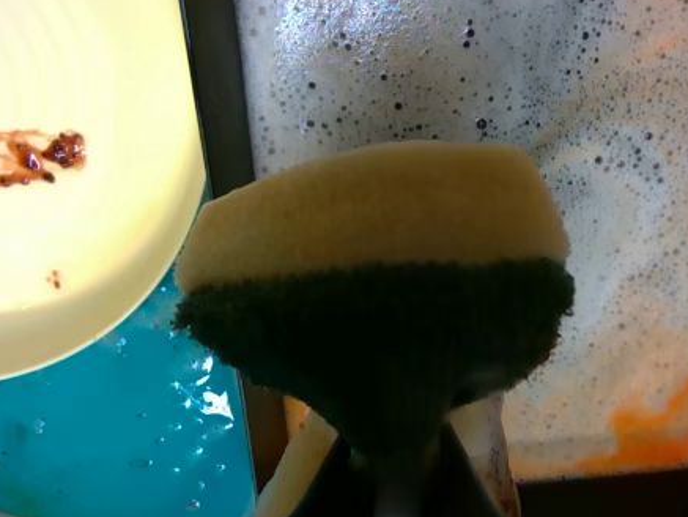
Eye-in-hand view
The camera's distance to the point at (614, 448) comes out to 7.6 in.
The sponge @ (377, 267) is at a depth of 2.5 in.
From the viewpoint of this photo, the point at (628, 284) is 6.7 in away.
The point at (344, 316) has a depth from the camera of 2.6 in.
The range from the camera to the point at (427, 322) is 2.6 in.
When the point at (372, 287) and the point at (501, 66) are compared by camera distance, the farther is the point at (501, 66).
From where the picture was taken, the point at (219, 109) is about 5.4 in away.
